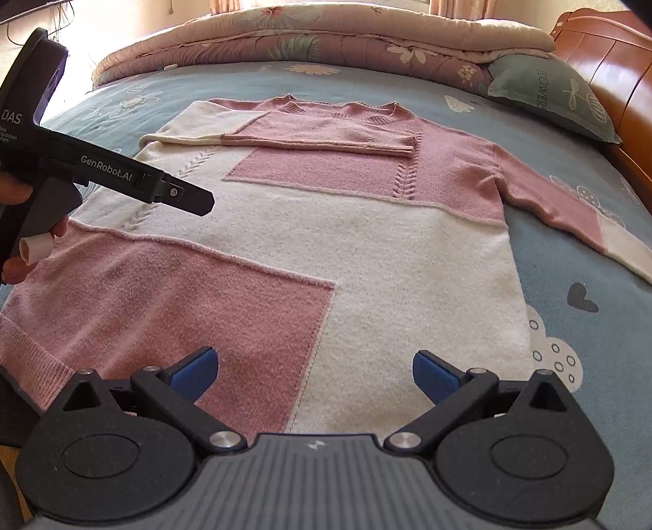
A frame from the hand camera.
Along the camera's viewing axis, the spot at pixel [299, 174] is 29.4 cm out.
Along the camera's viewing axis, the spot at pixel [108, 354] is 15.5 cm out.
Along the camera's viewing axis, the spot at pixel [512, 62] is 60.6 cm out.
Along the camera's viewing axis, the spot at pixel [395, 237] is 23.5 cm out.
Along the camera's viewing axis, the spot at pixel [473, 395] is 7.3 cm out.
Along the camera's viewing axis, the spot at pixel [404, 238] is 23.4 cm out.
